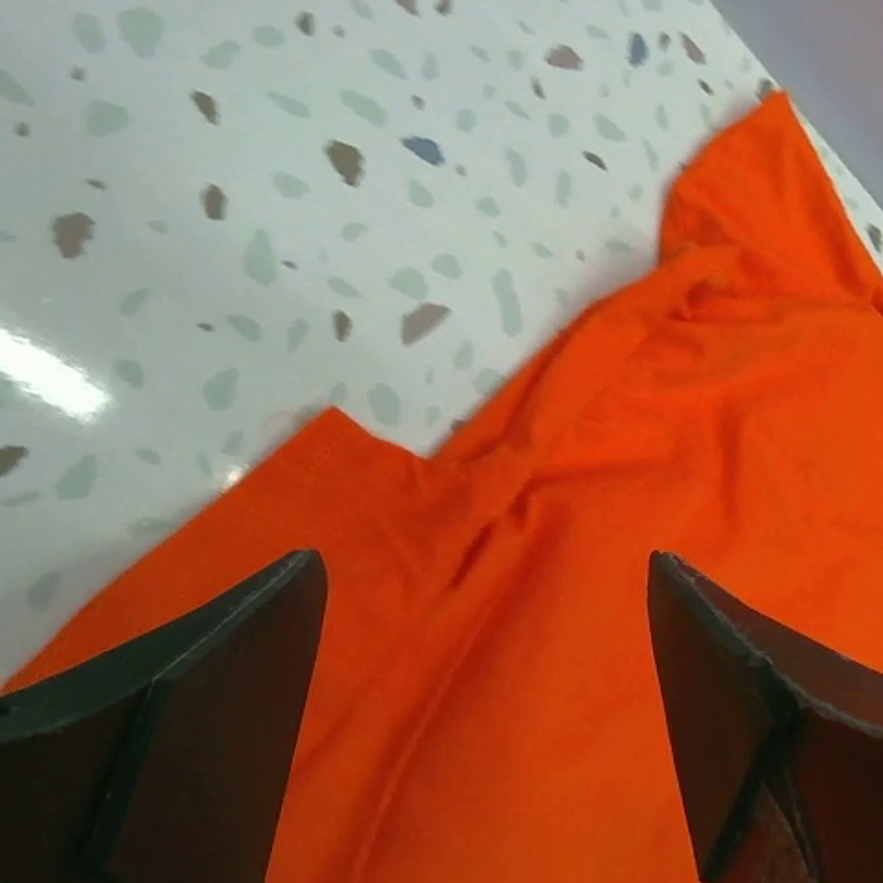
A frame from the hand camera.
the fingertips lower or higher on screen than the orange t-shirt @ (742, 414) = lower
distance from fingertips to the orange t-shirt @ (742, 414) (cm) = 28.7
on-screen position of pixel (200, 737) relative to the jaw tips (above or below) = below
